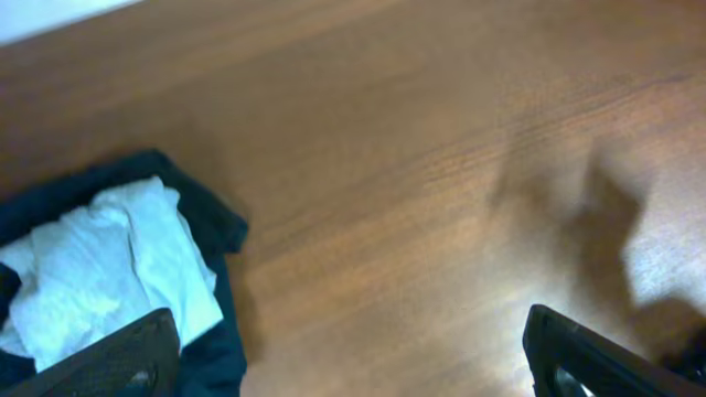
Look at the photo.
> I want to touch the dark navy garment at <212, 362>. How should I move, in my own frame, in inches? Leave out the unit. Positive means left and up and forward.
(5.8, -9.6, 7.4)
